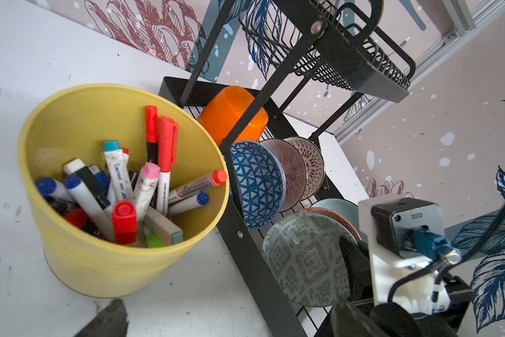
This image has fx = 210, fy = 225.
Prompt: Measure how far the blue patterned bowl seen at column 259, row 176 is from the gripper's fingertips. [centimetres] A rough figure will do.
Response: about 21 cm

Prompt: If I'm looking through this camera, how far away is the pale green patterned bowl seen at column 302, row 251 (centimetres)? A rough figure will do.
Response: about 31 cm

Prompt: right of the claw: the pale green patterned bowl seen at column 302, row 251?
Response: yes

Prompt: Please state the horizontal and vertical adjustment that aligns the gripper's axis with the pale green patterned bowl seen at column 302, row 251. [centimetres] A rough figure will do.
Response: right by 11 cm; down by 13 cm

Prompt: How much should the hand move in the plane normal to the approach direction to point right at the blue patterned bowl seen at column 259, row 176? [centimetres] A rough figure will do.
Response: right by 5 cm; down by 3 cm

